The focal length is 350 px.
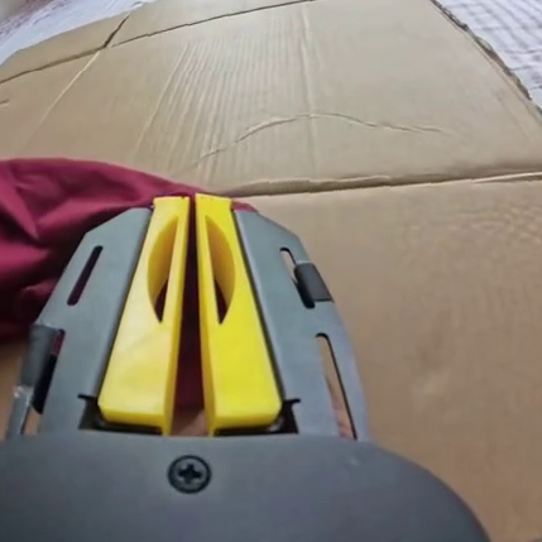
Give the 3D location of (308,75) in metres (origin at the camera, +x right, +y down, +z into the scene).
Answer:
(0.054, -0.227, 0.378)

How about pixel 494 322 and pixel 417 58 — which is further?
pixel 417 58

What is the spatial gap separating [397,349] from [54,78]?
29.33 inches

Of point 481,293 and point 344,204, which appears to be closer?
point 481,293

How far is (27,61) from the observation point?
68.2 centimetres

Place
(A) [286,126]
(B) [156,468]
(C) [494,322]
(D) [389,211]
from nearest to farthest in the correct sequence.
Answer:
(B) [156,468] < (C) [494,322] < (D) [389,211] < (A) [286,126]

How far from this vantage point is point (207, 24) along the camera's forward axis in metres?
0.533

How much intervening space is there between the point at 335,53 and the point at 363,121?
15.3 cm

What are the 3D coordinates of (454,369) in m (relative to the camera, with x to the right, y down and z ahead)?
(0.110, 0.061, 0.199)

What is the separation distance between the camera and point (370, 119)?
320mm

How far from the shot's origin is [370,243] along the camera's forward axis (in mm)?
252

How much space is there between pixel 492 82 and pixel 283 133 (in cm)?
24.8

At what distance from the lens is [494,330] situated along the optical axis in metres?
0.205

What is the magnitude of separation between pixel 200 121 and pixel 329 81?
15.6cm

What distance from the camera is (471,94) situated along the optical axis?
316mm

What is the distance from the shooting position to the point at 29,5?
1.233m

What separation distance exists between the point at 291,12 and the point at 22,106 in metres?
0.542

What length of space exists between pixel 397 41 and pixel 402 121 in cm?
18.1

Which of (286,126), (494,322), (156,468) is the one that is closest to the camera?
(156,468)

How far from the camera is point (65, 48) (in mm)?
653

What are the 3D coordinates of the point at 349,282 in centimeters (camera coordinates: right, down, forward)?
(5.3, 0.8, 23.9)

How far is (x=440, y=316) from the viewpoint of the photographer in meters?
0.217
